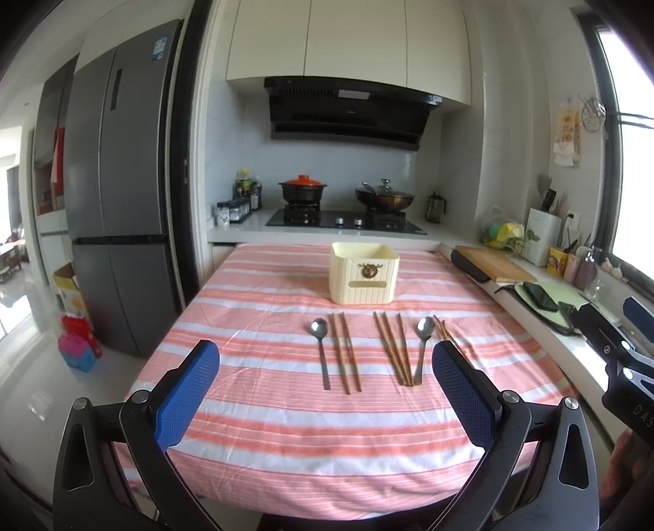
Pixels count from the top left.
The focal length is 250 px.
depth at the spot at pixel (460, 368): 0.083 meters
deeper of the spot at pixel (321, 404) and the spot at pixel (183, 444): The spot at pixel (321, 404)
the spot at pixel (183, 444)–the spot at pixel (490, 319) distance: 0.733 meters
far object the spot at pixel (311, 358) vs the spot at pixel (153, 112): The spot at pixel (153, 112)
